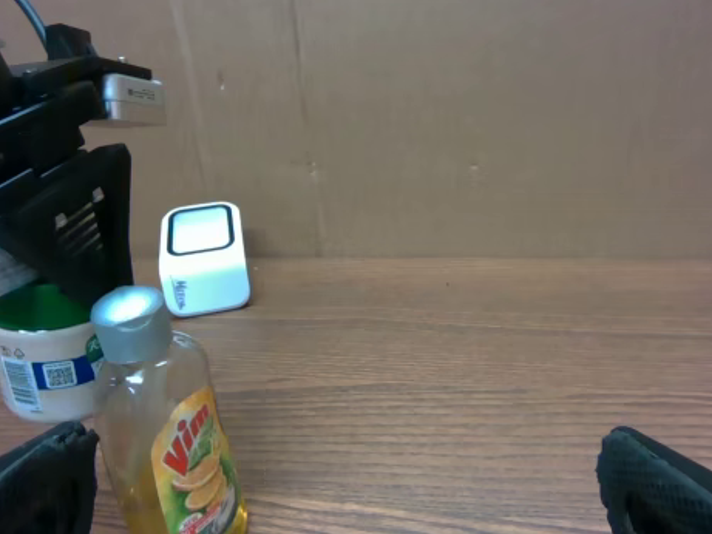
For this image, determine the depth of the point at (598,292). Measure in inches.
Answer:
20.5 inches
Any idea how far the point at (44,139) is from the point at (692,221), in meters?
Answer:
0.616 meters
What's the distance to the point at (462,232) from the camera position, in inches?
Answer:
24.2 inches
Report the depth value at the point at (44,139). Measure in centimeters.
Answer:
19.0 centimeters
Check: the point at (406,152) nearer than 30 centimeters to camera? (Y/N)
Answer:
N
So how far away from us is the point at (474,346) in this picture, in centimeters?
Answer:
45.0 centimeters
